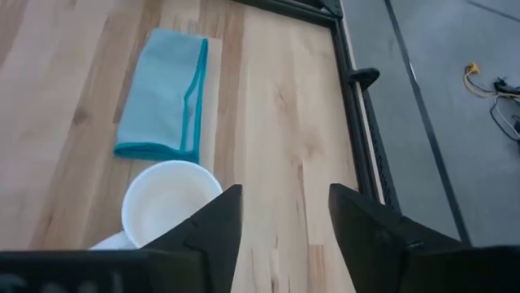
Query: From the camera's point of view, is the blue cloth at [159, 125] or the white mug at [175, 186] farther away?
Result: the blue cloth
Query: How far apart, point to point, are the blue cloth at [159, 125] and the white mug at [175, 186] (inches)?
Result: 4.2 inches
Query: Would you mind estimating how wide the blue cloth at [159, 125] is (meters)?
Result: 0.093 meters
